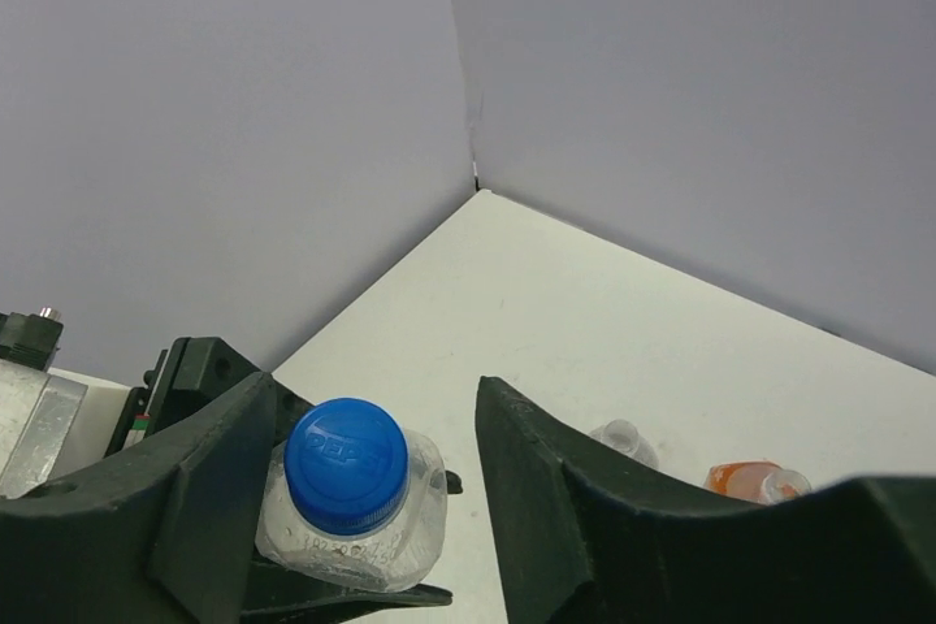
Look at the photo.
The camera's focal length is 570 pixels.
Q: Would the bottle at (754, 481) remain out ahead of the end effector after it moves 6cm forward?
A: Yes.
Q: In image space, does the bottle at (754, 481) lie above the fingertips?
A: No.
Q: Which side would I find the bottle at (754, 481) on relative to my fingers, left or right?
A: My answer: right.
